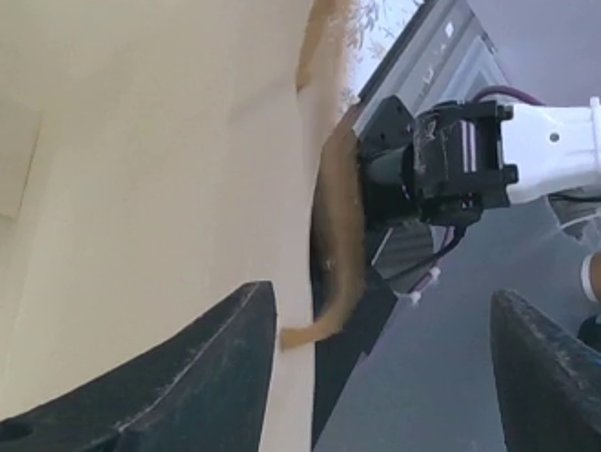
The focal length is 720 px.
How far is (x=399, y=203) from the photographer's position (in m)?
0.56

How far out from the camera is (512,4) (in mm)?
749

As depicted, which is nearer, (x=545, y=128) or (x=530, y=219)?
(x=545, y=128)

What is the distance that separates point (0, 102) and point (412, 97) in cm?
39.3

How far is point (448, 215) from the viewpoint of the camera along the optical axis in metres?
0.51

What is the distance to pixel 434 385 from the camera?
25.13 inches

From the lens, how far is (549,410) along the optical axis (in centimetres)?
9.4

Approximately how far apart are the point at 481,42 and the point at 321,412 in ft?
1.53

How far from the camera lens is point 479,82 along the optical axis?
0.77 metres

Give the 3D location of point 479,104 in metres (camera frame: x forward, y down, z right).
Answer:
(0.501, -0.087, 0.129)

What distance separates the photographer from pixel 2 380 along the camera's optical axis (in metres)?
0.38

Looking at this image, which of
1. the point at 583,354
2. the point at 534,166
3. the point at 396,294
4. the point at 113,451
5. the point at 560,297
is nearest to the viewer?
the point at 113,451

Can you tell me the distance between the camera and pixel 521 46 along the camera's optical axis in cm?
78.7

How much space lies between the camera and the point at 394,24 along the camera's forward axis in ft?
2.25

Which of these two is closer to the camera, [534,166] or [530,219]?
[534,166]

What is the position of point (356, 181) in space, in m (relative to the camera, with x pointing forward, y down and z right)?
(0.596, -0.037, 0.047)

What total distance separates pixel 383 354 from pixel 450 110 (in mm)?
216

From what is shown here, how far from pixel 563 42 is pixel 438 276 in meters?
0.31

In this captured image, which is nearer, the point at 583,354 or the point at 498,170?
the point at 583,354

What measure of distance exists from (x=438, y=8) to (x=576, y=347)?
0.69 metres

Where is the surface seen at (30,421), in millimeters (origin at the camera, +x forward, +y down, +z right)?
(82, 21, -29)

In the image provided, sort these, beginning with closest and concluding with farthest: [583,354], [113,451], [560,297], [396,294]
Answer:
[113,451] < [583,354] < [396,294] < [560,297]
